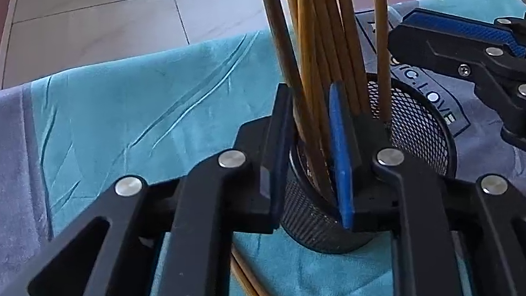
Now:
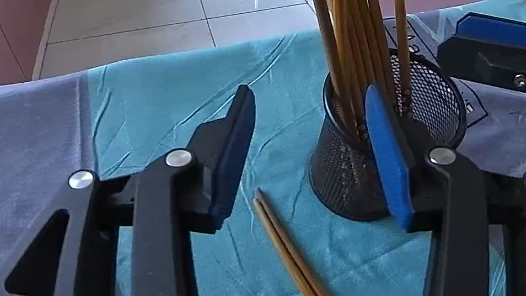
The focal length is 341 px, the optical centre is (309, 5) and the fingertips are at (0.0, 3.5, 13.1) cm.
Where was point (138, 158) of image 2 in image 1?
[88, 187]
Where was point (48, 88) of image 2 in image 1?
out of view
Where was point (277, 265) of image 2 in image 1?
out of view
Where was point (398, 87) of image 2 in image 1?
[375, 103]
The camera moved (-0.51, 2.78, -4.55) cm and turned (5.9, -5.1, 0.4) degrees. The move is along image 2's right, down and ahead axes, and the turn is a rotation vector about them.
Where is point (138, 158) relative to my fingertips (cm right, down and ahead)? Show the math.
Same point in image 1: (88, 187)
Lens distortion: too large to triangulate
Depth ~ 21.8 cm
Right of the camera ~ -13.1 cm
Down from the camera ~ 11.7 cm
Offset = (right, down, depth) - fingertips = (-13.1, 11.7, 21.8) - (0.0, 3.5, 13.1) = (-13.1, 8.2, 8.7) cm
Is that point where the fingertips would close? no
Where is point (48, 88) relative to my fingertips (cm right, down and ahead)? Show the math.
Same point in image 1: out of view, so can't triangulate
Depth ~ 23.8 cm
Right of the camera ~ -24.1 cm
Down from the camera ~ 7.6 cm
Offset = (right, down, depth) - fingertips = (-24.1, 7.6, 23.8) - (0.0, 3.5, 13.1) = (-24.1, 4.1, 10.7) cm
Is that point where the fingertips would close? no
